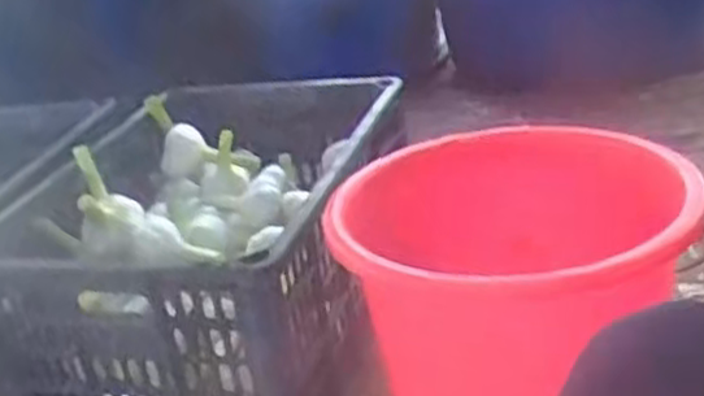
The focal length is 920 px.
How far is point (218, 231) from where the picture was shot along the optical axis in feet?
2.950

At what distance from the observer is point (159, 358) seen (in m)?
0.749

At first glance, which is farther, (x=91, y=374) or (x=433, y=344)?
(x=91, y=374)

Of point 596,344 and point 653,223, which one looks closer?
point 596,344

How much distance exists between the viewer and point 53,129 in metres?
1.169

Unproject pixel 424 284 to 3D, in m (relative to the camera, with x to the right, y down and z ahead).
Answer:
(0.047, 0.057, 0.604)

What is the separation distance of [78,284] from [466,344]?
1.022 feet

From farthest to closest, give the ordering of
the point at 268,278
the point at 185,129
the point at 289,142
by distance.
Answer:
the point at 289,142 > the point at 185,129 > the point at 268,278

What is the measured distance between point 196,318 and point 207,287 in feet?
0.118

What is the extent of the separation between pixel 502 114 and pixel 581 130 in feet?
3.393

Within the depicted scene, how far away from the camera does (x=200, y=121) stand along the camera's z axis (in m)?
1.169

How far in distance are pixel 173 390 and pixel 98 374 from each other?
0.071m

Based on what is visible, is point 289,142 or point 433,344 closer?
point 433,344

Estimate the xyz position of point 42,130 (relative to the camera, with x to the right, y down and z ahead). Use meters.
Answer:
(-0.389, -0.084, 1.178)

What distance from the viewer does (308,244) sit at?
789 millimetres

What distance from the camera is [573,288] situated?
58.2 cm

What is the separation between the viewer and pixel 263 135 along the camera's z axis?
113.6cm

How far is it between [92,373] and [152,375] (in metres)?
0.059

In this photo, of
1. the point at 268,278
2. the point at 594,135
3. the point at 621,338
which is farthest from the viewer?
the point at 594,135

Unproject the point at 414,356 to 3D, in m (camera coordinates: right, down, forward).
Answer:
(0.046, 0.116, 0.669)

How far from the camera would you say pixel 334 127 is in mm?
1076

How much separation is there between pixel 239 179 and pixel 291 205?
0.118 metres

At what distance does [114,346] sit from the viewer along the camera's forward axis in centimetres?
75.8
